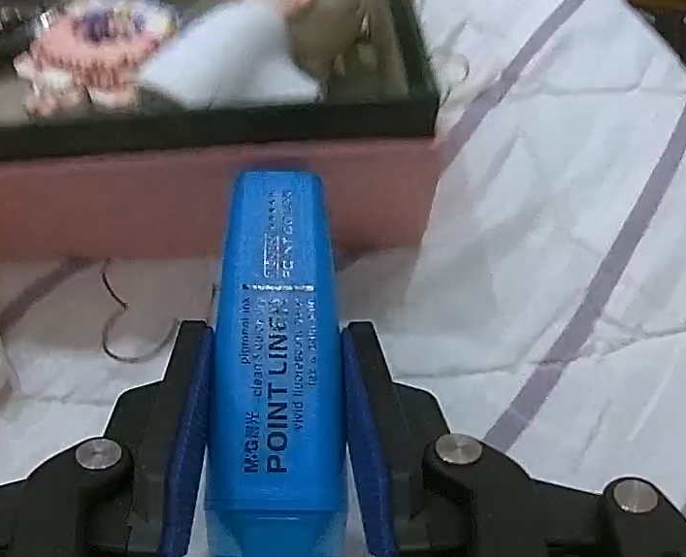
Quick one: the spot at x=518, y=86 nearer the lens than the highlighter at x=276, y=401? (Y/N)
N
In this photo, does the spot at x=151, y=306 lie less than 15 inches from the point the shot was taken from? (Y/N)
Y
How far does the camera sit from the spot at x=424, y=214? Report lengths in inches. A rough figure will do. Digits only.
6
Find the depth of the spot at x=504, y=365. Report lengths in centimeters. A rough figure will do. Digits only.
15
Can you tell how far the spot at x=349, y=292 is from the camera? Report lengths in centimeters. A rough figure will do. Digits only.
16
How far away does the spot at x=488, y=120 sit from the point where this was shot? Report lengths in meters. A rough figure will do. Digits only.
0.19
